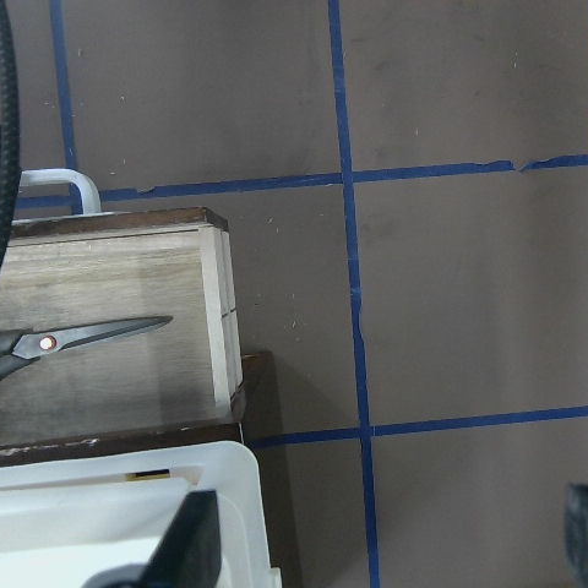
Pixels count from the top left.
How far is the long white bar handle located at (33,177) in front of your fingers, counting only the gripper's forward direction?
approximately 221 mm
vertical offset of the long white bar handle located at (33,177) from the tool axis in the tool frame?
up by 113 mm
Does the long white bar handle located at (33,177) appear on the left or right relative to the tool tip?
left
